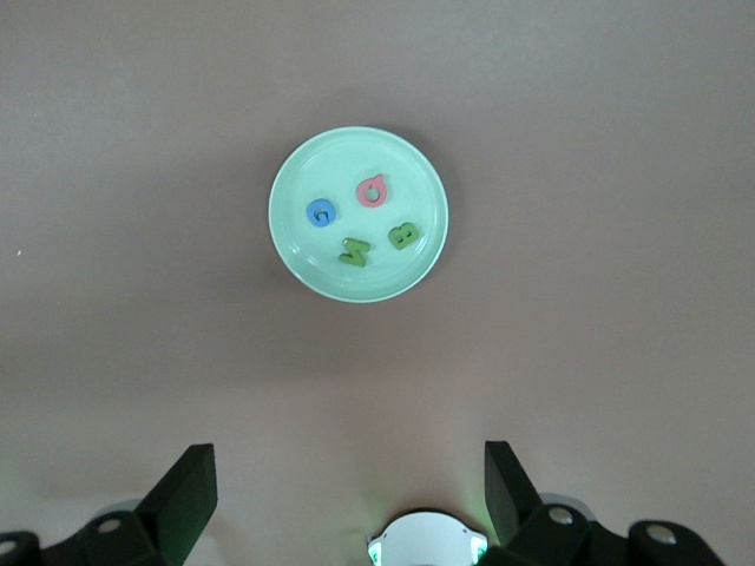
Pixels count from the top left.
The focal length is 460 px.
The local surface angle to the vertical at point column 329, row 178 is 89 degrees.
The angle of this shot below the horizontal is 67 degrees.
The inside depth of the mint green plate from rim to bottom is 22 millimeters.
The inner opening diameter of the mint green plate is 188 millimeters.
